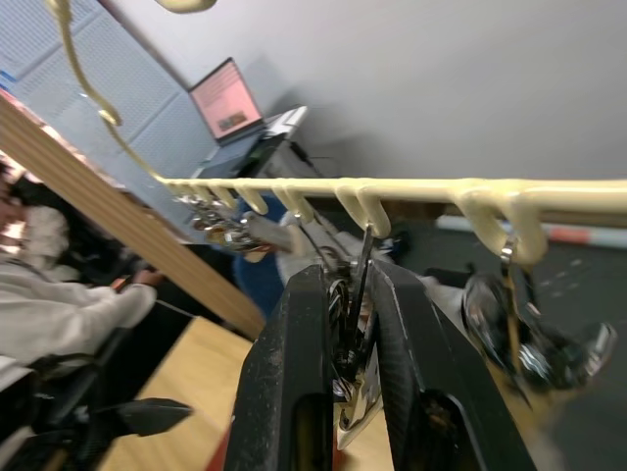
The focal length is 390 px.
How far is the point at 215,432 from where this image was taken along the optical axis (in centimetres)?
44.3

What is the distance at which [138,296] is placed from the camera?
93.4cm

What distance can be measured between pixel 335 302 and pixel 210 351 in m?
0.515

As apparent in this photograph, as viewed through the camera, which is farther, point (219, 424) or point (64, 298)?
point (64, 298)

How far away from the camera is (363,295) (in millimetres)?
96

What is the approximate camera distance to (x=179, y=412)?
266mm

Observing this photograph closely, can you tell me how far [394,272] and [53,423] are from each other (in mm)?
266

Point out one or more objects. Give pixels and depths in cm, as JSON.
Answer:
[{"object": "metal clip", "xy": [359, 286], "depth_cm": 9.6}]

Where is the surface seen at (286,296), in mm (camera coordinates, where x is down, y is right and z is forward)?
(13, -5, 78)

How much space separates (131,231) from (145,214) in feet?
0.093

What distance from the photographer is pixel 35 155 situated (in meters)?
0.427

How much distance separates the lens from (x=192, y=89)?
1402 mm

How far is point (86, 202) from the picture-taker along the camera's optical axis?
18.51 inches

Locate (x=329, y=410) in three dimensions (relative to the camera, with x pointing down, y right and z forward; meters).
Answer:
(0.028, 0.003, 0.061)

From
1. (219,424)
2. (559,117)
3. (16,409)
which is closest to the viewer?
(16,409)

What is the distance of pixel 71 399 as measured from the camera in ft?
0.844

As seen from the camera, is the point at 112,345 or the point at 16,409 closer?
the point at 16,409

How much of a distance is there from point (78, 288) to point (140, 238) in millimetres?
497
